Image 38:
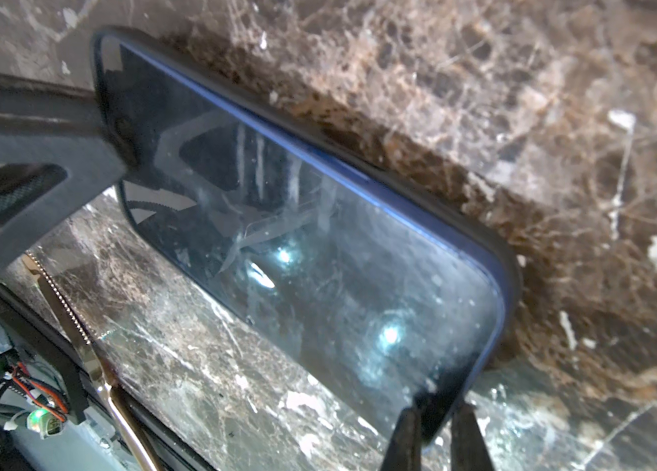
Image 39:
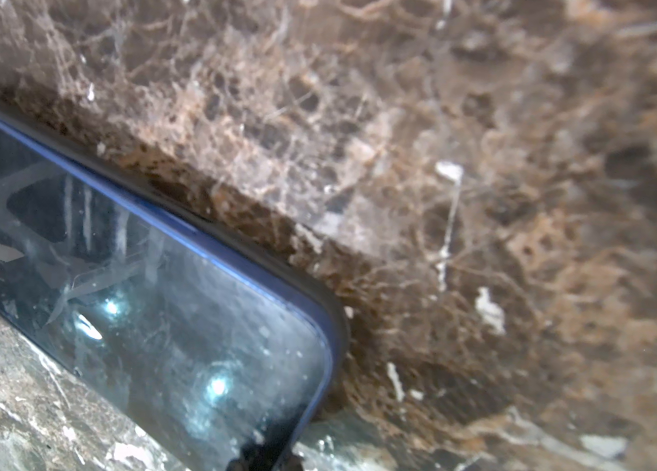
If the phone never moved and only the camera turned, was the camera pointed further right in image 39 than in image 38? yes
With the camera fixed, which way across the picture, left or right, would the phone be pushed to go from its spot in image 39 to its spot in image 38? right
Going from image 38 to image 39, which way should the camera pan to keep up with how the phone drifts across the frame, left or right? left
